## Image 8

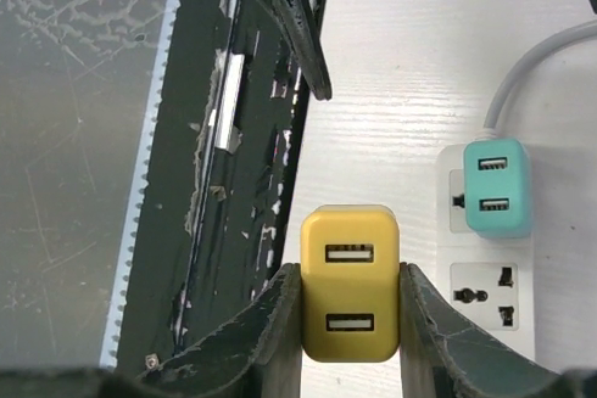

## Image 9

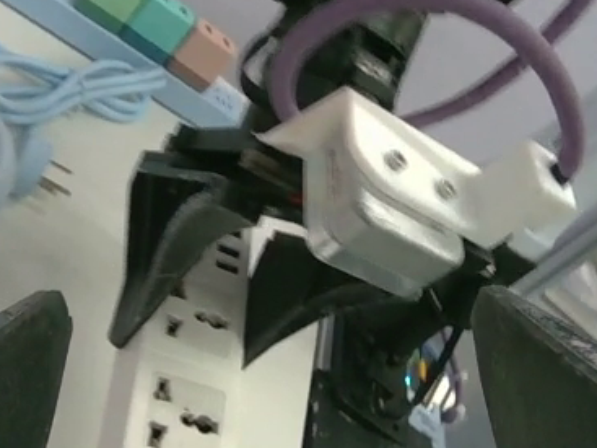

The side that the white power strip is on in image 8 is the right.
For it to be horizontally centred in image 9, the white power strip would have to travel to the right.
